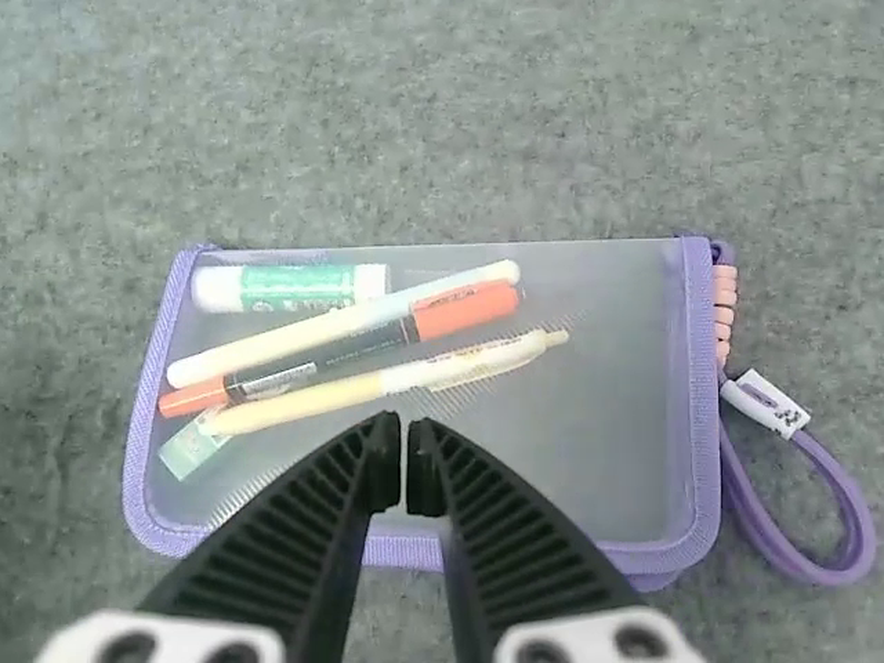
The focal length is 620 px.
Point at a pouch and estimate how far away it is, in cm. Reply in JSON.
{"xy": [607, 415], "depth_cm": 24.5}
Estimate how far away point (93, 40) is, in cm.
33.7
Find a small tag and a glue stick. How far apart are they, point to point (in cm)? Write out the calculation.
Small tag: at (767, 402), depth ≈ 23.8 cm
Glue stick: at (290, 287), depth ≈ 25.3 cm
Difference across the image ≈ 19.1 cm
Depth difference = 25.3 - 23.8 = 1.5 cm
Straight-line distance = √(difference across the image² + depth difference²) = √(19.1² + 1.5²) = 19.2 cm
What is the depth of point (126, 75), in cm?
32.6
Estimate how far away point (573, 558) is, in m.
0.091
